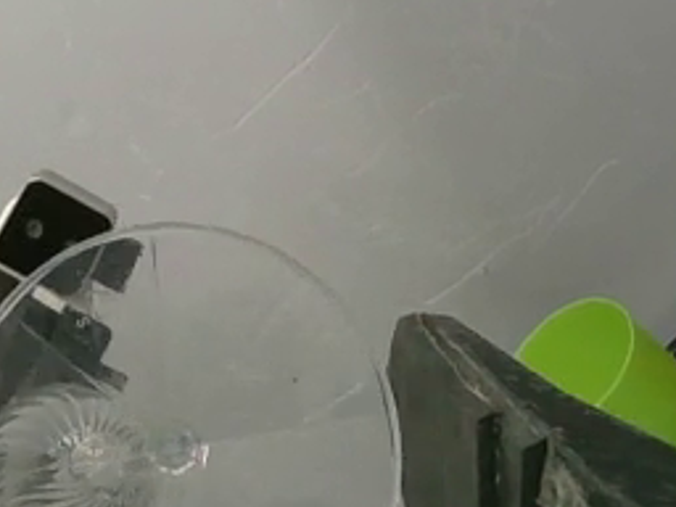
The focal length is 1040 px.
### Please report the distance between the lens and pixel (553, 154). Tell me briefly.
0.728 m.

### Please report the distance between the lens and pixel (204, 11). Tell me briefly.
0.651 m.

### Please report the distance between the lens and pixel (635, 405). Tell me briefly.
0.505 m.

